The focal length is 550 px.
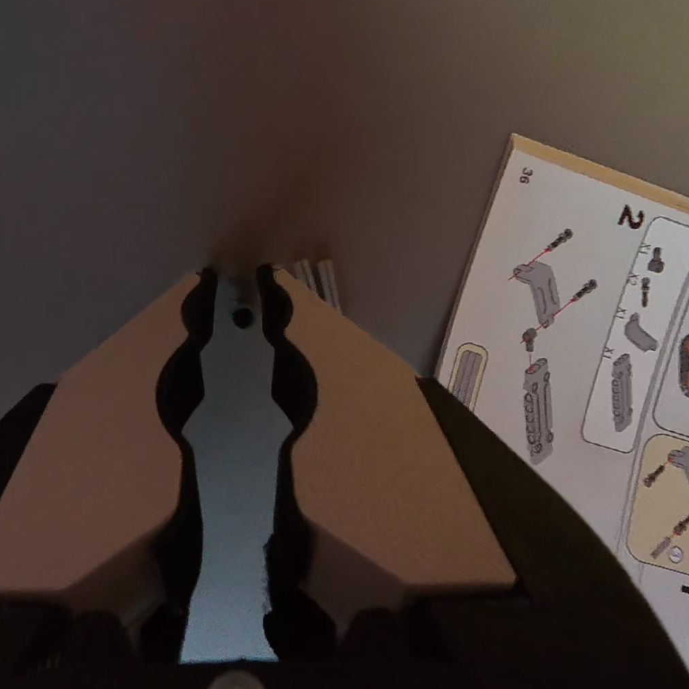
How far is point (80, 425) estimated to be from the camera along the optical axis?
3.18 inches

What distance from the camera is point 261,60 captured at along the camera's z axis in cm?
14.4

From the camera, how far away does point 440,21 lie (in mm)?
156

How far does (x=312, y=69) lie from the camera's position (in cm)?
14.8

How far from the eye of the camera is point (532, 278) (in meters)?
0.175

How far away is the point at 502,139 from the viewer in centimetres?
16.7

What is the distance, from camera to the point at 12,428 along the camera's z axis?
0.257 ft

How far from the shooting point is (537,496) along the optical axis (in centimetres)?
8.2

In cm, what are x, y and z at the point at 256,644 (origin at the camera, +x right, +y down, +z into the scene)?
(-2.9, 9.3, 17.2)

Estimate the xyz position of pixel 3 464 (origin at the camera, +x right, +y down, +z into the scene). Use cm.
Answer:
(-5.0, 1.7, 7.2)

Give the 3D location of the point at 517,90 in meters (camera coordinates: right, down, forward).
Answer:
(0.047, -0.073, 0.165)

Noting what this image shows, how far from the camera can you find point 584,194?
0.175m
